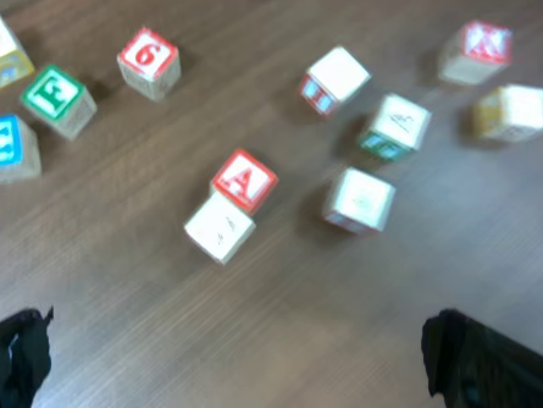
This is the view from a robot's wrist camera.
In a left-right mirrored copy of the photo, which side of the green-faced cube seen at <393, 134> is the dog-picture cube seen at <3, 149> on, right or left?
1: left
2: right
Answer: 2: right
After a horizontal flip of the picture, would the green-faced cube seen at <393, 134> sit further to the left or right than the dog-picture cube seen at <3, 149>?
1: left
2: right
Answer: 1: left
